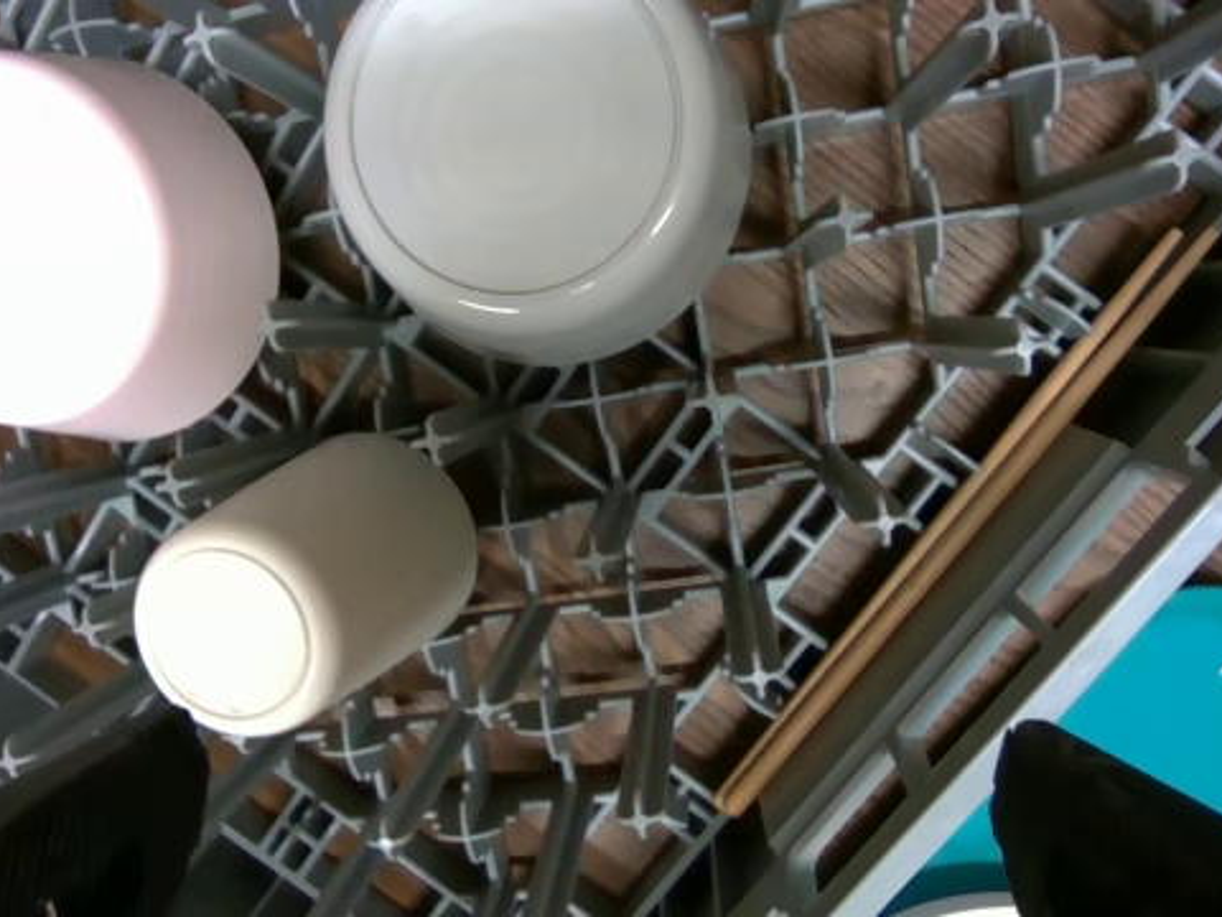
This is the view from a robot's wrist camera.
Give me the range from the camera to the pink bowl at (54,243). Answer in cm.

21.7

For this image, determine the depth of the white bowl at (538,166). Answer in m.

0.200

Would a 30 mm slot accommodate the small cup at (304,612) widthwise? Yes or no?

no

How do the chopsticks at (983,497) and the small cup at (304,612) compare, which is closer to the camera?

small cup

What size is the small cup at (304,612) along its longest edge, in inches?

4.1

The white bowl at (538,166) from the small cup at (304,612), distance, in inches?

4.8

